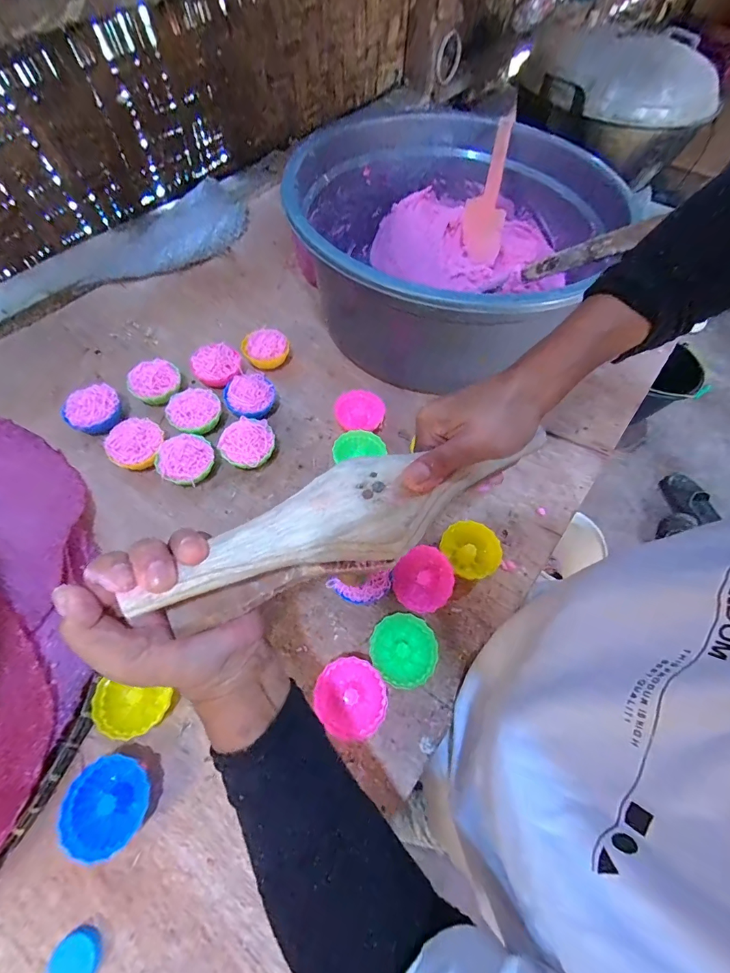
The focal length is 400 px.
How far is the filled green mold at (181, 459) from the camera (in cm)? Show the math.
Endpoints: (156, 459), (215, 459)
Real size ≈ 6.7 cm
Apparent size = 215 - 156 = 59 px
Depth = focal length · real size / apparent size = 400 · 6.7 / 59 = 45.4 cm
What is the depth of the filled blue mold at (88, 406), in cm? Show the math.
Endpoints: (61, 409), (123, 409)
Real size ≈ 7.5 cm
Apparent size = 123 - 61 = 62 px
Depth = focal length · real size / apparent size = 400 · 7.5 / 62 = 48.4 cm
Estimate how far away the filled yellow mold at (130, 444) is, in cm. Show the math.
Endpoints: (103, 442), (163, 442)
Real size ≈ 6.9 cm
Apparent size = 163 - 103 = 60 px
Depth = focal length · real size / apparent size = 400 · 6.9 / 60 = 46.0 cm
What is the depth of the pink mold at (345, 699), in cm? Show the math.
Endpoints: (351, 655), (351, 743)
Real size ≈ 7.6 cm
Apparent size = 743 - 655 = 88 px
Depth = focal length · real size / apparent size = 400 · 7.6 / 88 = 34.5 cm
